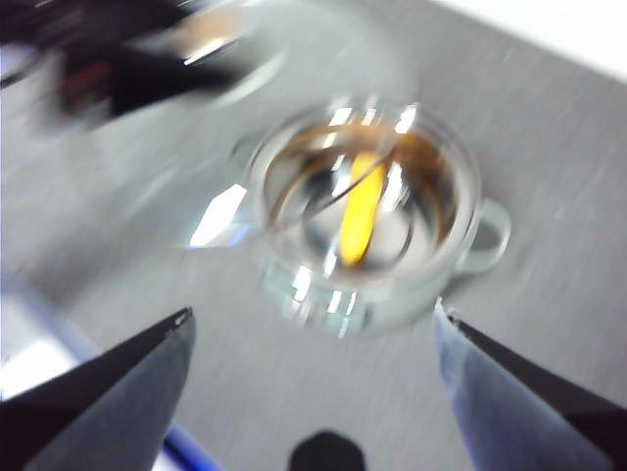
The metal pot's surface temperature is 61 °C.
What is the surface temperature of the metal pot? 61 °C
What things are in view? A metal pot, a long yellow object, a grey surface, gripper fingers, and some blurry dark and see-through shapes.
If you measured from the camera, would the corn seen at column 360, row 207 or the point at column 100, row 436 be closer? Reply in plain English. The point at column 100, row 436 is closer to the camera.
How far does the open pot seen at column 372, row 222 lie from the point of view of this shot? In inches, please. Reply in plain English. Somewhere near 19.6 inches.
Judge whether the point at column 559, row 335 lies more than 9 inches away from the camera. Yes
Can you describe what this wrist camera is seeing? A shiny metal pot with a yellow, elongated object inside sits on a grey surface. Gripper fingers reach in from the bottom corners, and a blurry dark shape and a see-through item are at the upper left. The picture is somewhat out of focus.
